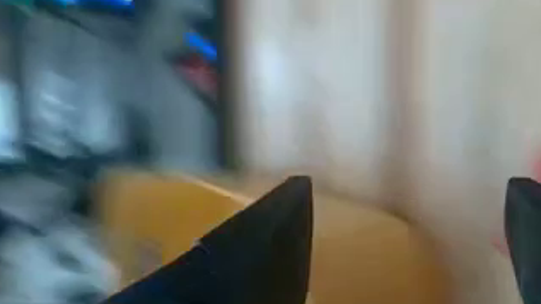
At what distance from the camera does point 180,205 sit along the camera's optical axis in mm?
507

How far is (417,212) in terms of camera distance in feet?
1.18

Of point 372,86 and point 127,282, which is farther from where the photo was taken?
point 127,282

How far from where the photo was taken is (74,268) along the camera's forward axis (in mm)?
3540

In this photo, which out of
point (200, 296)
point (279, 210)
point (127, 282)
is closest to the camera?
point (200, 296)

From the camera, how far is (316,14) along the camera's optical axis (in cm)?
41.2

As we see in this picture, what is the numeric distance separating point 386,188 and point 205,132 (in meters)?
0.22

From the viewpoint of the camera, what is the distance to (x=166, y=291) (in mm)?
68

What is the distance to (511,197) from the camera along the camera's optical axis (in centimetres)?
9.8

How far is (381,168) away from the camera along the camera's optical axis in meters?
0.38

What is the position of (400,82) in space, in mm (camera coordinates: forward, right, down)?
(353, 85, -45)

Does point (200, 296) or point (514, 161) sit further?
point (514, 161)

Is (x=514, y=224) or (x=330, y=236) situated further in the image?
(x=330, y=236)

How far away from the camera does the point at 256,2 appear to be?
1.560 ft

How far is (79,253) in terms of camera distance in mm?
3524

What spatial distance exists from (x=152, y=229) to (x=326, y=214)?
222mm

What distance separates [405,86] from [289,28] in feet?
0.43

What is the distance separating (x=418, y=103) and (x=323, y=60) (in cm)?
9.7

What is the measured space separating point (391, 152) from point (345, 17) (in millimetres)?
102

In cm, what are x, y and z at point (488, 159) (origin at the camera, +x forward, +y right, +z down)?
(30.6, 12.6, 0.5)

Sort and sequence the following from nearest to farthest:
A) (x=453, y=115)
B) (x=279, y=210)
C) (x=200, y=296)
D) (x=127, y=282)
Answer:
1. (x=200, y=296)
2. (x=279, y=210)
3. (x=453, y=115)
4. (x=127, y=282)

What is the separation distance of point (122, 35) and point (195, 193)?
252.8 centimetres

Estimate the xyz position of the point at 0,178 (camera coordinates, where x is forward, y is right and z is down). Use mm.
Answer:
(3295, -1453, 135)
